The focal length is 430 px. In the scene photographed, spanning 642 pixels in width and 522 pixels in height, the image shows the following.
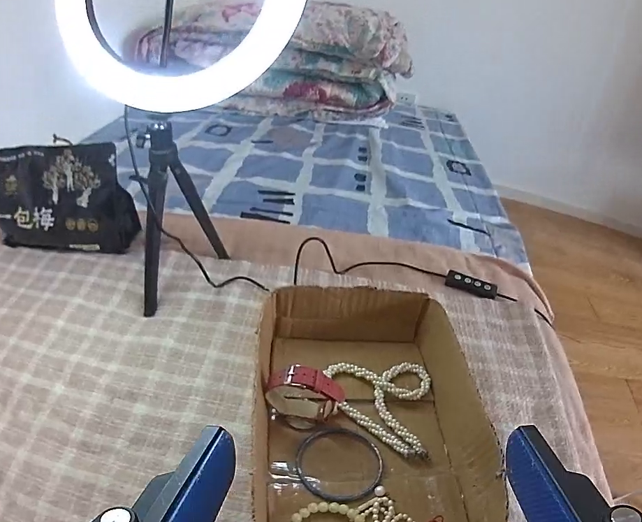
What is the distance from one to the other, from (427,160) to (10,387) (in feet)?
3.04

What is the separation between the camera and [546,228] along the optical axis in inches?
58.28

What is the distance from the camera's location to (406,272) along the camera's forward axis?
0.55m

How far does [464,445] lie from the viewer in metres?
0.31

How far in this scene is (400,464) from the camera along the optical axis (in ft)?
1.03

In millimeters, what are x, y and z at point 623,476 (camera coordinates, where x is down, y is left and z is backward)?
(418, -602, -623)

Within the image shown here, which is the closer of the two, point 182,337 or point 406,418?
point 406,418

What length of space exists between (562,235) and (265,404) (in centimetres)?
148.2

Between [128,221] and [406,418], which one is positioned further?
[128,221]

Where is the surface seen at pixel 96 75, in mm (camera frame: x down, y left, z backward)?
(-189, 224, -357)

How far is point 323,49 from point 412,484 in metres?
0.99

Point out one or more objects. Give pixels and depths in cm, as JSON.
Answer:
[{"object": "cardboard box", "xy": [447, 337], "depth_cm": 37.6}]

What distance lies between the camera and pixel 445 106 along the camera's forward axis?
1502mm

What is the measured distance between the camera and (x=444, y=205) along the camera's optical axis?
2.541 ft

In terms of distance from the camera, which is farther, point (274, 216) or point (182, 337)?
point (274, 216)

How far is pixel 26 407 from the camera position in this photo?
32.0cm

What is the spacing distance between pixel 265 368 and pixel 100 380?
0.16 meters

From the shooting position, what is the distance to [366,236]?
0.60 metres
